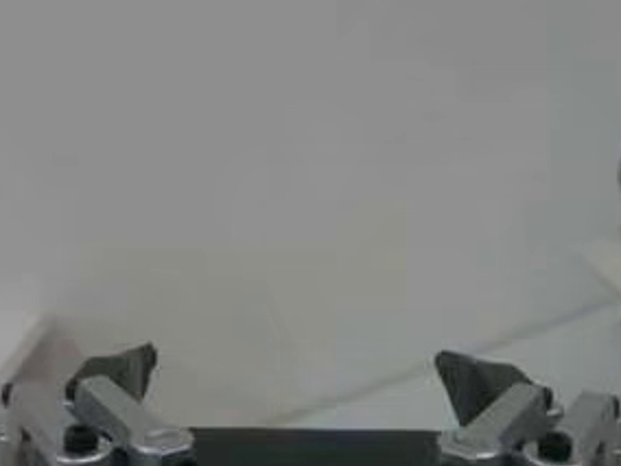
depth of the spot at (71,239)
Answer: 71.9 cm
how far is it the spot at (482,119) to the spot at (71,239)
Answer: 42.4 cm
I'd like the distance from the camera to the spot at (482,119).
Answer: 69.5 cm
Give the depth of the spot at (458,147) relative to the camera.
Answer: 70.2 cm
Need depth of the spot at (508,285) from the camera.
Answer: 74.0 cm
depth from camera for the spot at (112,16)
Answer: 65.9 cm
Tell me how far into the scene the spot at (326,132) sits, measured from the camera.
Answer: 69.5 cm
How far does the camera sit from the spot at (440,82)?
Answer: 68.4 cm
